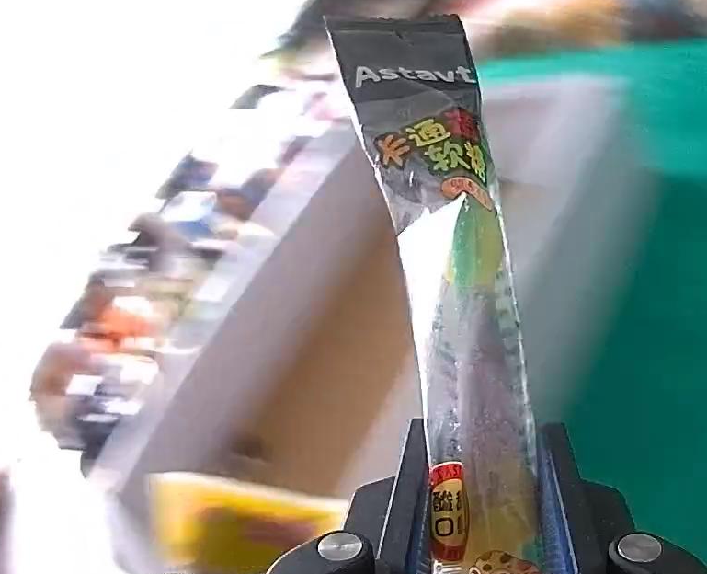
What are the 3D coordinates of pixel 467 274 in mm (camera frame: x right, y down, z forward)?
(27, -3, 132)

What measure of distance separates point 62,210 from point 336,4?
39.85 inches

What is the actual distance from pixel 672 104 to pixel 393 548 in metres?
0.490

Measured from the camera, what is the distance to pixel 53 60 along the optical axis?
4.843 ft

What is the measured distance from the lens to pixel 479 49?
1.025 m

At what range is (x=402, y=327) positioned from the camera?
479 mm

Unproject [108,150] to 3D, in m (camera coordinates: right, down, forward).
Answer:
(-0.773, -0.409, 1.615)

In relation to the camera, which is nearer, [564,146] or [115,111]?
[564,146]

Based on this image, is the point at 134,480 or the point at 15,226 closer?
the point at 134,480

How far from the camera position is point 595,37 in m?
0.819

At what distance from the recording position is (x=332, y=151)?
1.969ft

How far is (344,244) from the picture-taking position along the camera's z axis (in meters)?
0.624

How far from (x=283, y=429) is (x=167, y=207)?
0.737 meters

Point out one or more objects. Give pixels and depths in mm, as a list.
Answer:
- long black gummy candy packet (465, 272): 133 mm
- box wall (580, 199): 362 mm

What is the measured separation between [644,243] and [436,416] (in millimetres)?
319

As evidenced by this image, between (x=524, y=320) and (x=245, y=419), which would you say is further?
(x=245, y=419)

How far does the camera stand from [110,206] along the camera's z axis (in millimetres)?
1634

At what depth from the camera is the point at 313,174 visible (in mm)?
592
